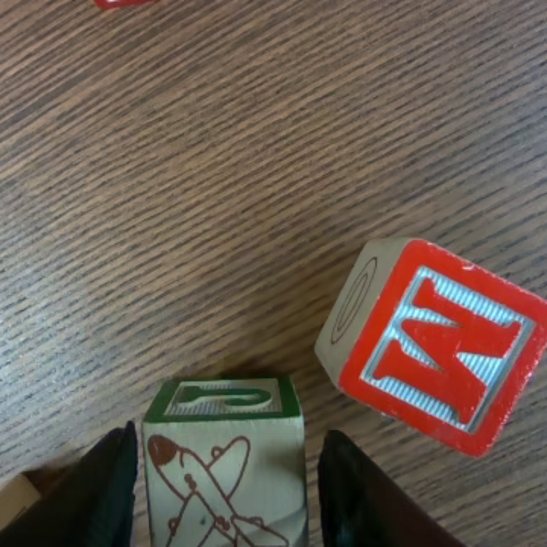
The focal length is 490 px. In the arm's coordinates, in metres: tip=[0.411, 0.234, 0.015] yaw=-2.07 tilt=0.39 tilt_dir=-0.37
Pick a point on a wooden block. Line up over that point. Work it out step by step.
Wooden block: at (224, 424)
Where the gripper would land: (226, 453)
Gap right in the image ≈ 0.000 m
Gap up in the image ≈ 0.008 m
Image right, in the arm's axes = (cos(yaw), sin(yaw)) = (cos(-2.07), sin(-2.07)) = (-0.479, -0.878)
Image up, in the arm's axes = (-sin(yaw), cos(yaw)) = (0.878, -0.479)
Move = gap right × image right + gap up × image up = 0.000 × (-0.479, -0.878) + 0.008 × (0.878, -0.479) = (0.007, -0.004) m
New position = tip + move = (0.411, 0.234) + (0.007, -0.004) = (0.418, 0.230) m
Distance to move = √(0.007² + (-0.004)²) = 0.008 m
Lined up to begin with (within 0.02 m)? 0.008 < 0.02, so yes
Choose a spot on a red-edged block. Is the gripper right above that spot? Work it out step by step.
Red-edged block: at (436, 333)
Where the gripper would land: (226, 453)
Gap right in the image ≈ 0.036 m
Gap up in the image ≈ 0.025 m
Image right, in the arm's axes = (cos(yaw), sin(yaw)) = (cos(-2.07), sin(-2.07)) = (-0.479, -0.878)
Image up, in the arm's axes = (-sin(yaw), cos(yaw)) = (0.878, -0.479)
Move = gap right × image right + gap up × image up = 0.036 × (-0.479, -0.878) + 0.025 × (0.878, -0.479) = (0.005, -0.044) m
New position = tip + move = (0.411, 0.234) + (0.005, -0.044) = (0.416, 0.190) m
Distance to move = √(0.005² + (-0.044)²) = 0.044 m
Lined up (within 0.02 m)? 0.044 ≥ 0.02, so no
